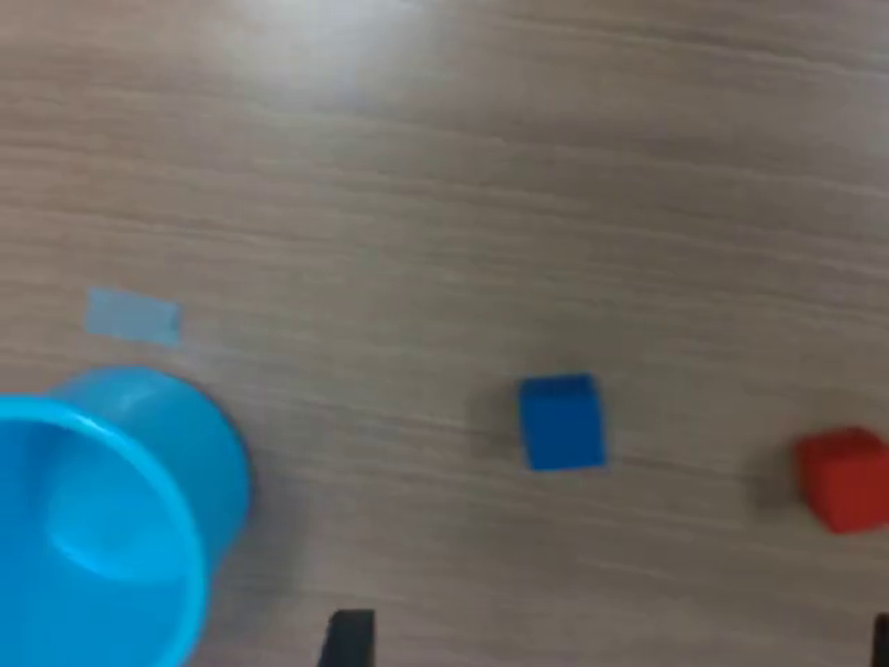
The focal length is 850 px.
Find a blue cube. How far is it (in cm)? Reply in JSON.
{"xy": [563, 421], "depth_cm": 27.7}
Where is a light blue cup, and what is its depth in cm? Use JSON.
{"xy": [97, 516], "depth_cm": 31.7}
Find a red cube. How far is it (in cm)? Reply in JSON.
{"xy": [843, 480], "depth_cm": 27.7}
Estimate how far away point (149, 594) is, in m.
0.31
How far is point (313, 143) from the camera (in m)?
0.29
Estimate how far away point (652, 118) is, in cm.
28.3
